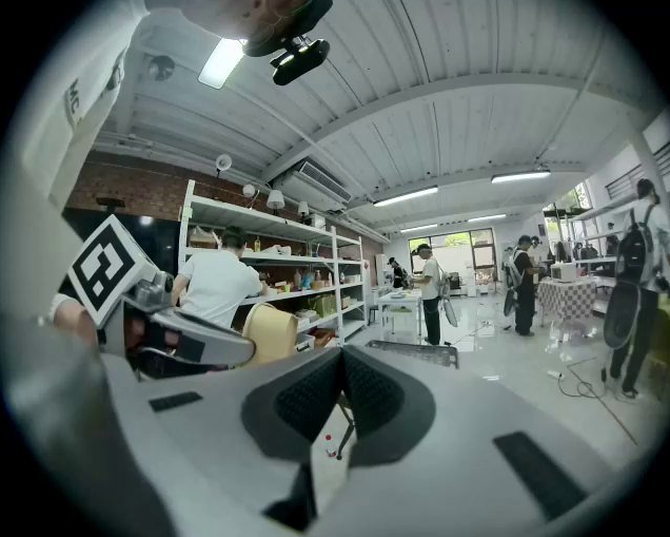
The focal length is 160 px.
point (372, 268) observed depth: 5.39 m
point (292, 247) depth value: 2.61 m
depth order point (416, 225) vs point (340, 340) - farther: point (416, 225)
